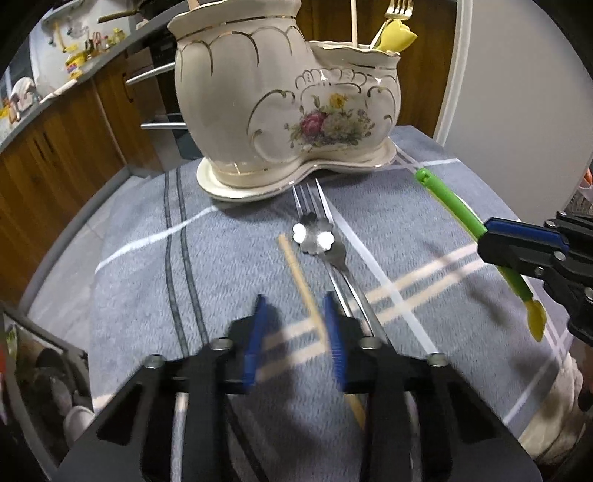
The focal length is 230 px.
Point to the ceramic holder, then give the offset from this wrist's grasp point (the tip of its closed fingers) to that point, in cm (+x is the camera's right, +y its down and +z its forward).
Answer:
[285, 108], offset (-0.6, -11.4, -1.6)

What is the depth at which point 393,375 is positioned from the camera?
0.06 m

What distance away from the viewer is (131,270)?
0.465 feet

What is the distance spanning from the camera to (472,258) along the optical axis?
141 millimetres

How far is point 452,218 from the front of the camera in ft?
0.55

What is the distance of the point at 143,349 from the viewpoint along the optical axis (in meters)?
0.11

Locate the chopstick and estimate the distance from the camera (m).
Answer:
[300, 278], 0.139 m

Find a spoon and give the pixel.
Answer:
(319, 241)

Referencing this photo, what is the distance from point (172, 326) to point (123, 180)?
1487 mm

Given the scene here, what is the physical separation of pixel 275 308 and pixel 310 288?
0.02m

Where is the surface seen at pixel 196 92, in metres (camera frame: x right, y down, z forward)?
(-0.055, -0.084, 0.097)

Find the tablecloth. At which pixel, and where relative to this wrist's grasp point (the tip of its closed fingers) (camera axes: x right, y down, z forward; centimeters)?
(130,282), offset (-12.4, -0.7, 0.5)

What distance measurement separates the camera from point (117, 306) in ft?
0.40

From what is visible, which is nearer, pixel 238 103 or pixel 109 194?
pixel 238 103

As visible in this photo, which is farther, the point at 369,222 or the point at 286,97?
the point at 369,222

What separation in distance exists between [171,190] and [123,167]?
4.467ft

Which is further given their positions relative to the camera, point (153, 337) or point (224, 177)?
point (224, 177)

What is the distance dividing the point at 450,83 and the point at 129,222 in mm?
434

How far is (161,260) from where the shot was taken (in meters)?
0.15

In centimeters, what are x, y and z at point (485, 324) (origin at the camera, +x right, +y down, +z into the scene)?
(12.9, 5.4, 10.9)

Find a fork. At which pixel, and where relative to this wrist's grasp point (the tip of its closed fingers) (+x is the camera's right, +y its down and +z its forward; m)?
[325, 209], offset (0.021, -0.060, 0.030)

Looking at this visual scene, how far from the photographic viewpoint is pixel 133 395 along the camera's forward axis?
49 millimetres
